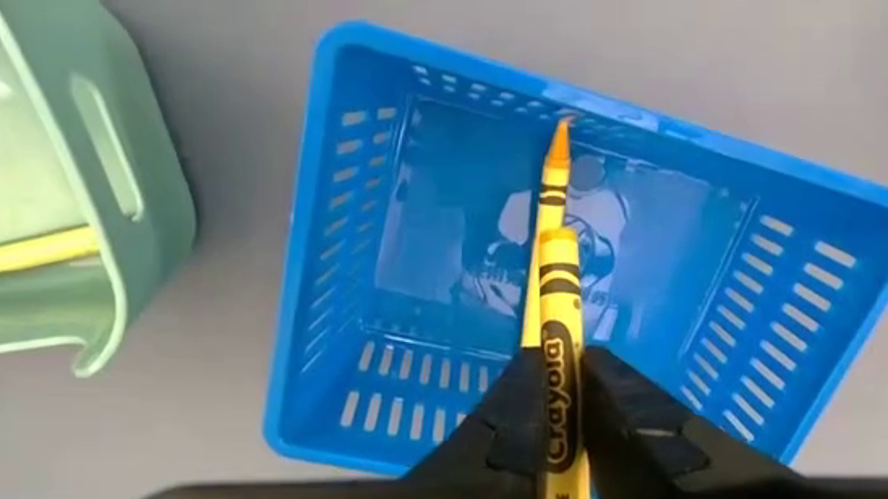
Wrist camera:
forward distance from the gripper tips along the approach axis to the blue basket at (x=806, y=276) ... 0.05 metres.
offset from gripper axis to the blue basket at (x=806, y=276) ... 0.08 metres right, 0.00 metres up.
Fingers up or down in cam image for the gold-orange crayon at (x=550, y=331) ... Up.
